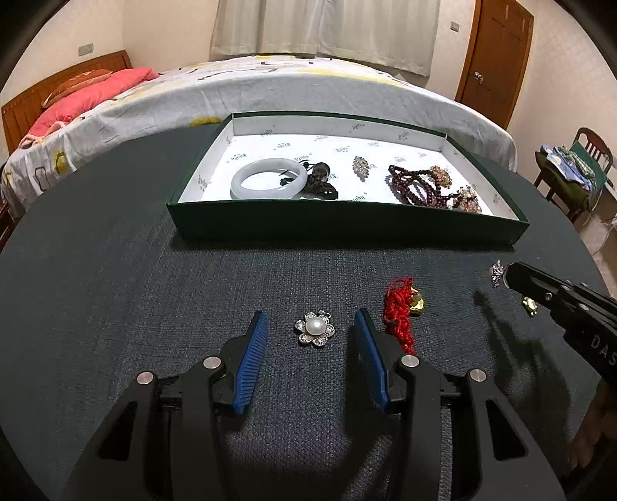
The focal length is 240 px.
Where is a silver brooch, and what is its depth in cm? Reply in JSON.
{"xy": [316, 329], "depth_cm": 12.2}
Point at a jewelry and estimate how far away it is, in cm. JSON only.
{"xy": [270, 164], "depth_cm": 22.1}
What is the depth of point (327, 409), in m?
0.10
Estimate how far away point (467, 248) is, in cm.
18.2
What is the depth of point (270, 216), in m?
0.15
